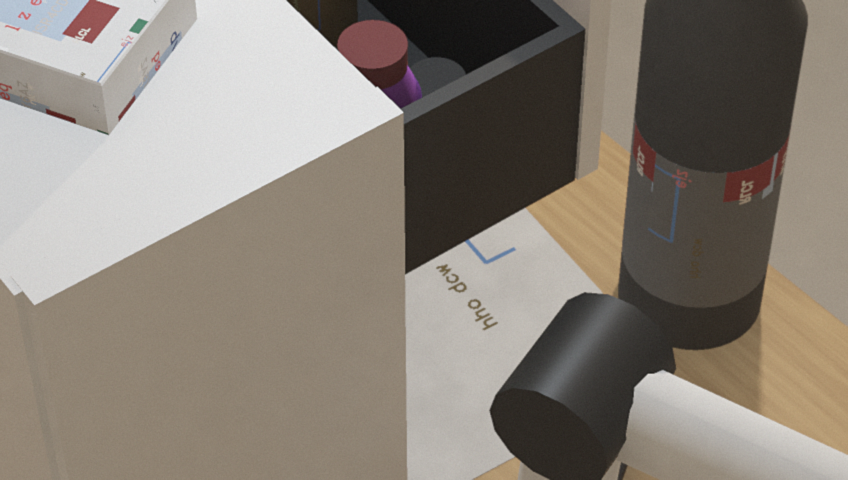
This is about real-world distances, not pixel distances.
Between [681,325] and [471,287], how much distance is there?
5.30 inches

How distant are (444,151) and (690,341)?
0.425 metres

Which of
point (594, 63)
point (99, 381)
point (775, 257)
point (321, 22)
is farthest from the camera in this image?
point (775, 257)

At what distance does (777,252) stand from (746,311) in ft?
3.349

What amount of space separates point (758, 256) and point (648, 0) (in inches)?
7.31

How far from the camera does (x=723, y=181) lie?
1284mm

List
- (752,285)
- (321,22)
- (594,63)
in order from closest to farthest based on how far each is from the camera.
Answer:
1. (594,63)
2. (321,22)
3. (752,285)

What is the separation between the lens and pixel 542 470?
0.936 metres

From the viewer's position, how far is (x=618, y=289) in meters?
1.419

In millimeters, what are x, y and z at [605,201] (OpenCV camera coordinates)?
(115, -24, 1477)

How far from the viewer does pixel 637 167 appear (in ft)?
4.325

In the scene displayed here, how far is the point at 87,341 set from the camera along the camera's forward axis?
885 millimetres

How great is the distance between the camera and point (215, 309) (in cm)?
92.3

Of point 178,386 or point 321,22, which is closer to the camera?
point 178,386

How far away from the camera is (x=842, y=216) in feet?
7.955

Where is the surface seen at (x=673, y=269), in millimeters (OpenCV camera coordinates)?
(144, 17, 1346)

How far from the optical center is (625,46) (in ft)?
8.516

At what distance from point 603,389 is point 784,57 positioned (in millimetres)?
376

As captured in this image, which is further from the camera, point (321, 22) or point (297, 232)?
point (321, 22)

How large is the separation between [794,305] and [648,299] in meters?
0.102

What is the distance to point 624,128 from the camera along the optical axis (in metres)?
2.510

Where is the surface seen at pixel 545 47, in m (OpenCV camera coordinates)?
(0.053, -0.083, 1.004)

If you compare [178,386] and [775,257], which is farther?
[775,257]
